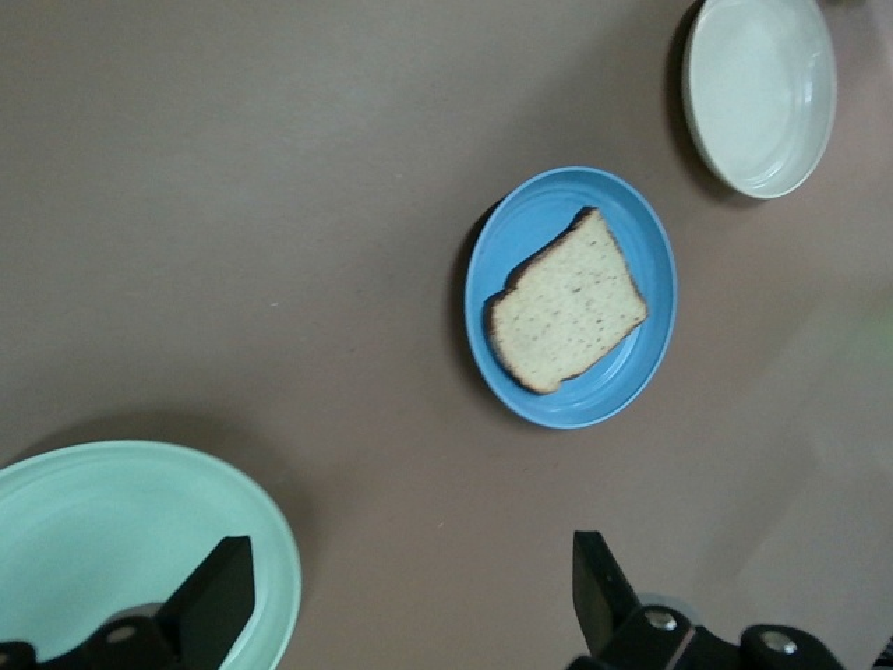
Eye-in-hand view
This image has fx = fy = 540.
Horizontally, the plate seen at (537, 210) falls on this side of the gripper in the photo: right
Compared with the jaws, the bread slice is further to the right in the image.
